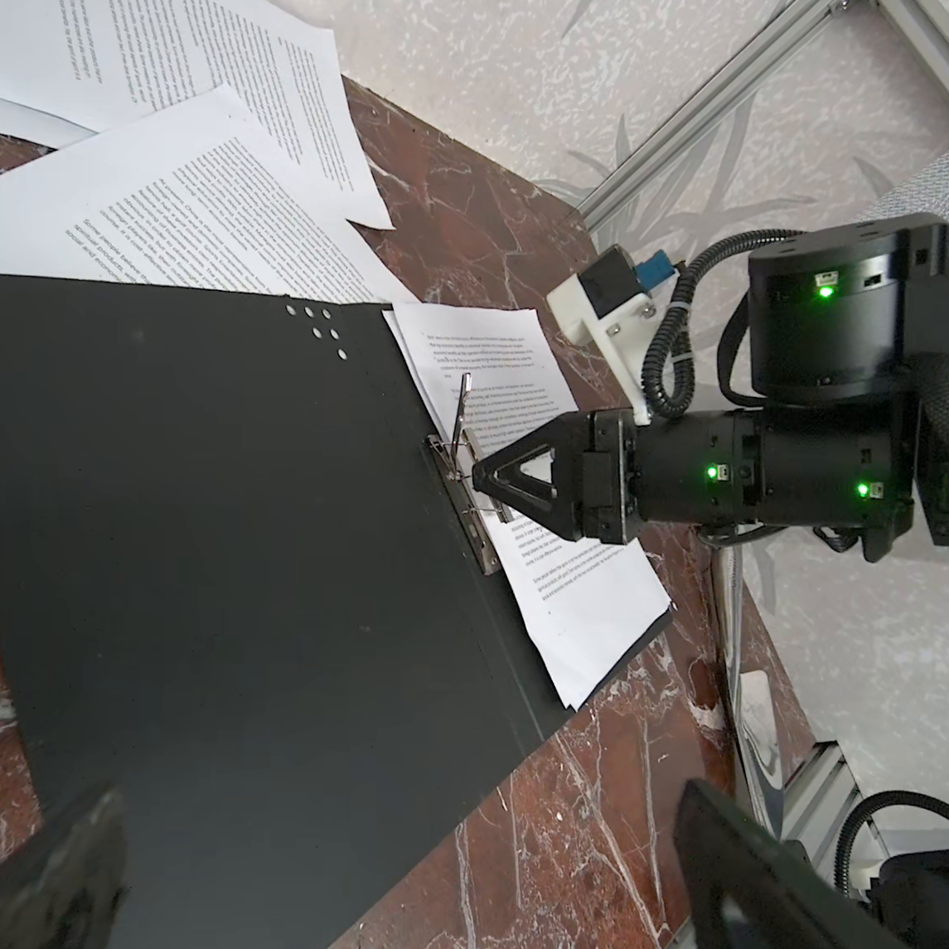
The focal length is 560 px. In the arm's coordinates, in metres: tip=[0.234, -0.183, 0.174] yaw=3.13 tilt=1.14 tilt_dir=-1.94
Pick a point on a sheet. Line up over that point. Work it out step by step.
Sheet: pixel (179, 201)
Going straight down, the gripper lands at: (125, 846)
Gap right in the image ≈ -0.047 m, after correcting for the viewing angle (in raw pixels, the point is right of the landing spot)
Gap up in the image ≈ 0.315 m
Image right, in the arm's axes = (cos(yaw), sin(yaw)) = (cos(3.13), sin(3.13)) = (-1.000, 0.012)
Image up, in the arm's axes = (-sin(yaw), cos(yaw)) = (-0.012, -1.000)
Move = gap right × image right + gap up × image up = -0.047 × (-1.000, 0.012) + 0.315 × (-0.012, -1.000) = (0.043, -0.316) m
Goal = tip + move = (0.234, -0.183) + (0.043, -0.316) = (0.277, -0.499) m
Distance to move = √(0.043² + (-0.316)²) = 0.319 m
Lined up before moving (within 0.02 m)? 0.319 ≥ 0.02, so no
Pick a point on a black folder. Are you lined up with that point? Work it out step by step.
Black folder: pixel (267, 654)
Going straight down, the gripper lands at: (125, 846)
Gap right in the image ≈ 0.045 m
Gap up in the image ≈ 0.074 m
Image right, in the arm's axes = (cos(yaw), sin(yaw)) = (cos(3.13), sin(3.13)) = (-1.000, 0.012)
Image up, in the arm's axes = (-sin(yaw), cos(yaw)) = (-0.012, -1.000)
Move = gap right × image right + gap up × image up = 0.045 × (-1.000, 0.012) + 0.074 × (-0.012, -1.000) = (-0.046, -0.073) m
Goal = tip + move = (0.234, -0.183) + (-0.046, -0.073) = (0.188, -0.256) m
Distance to move = √((-0.046)² + (-0.073)²) = 0.086 m
Lined up (within 0.02 m)? 0.086 ≥ 0.02, so no
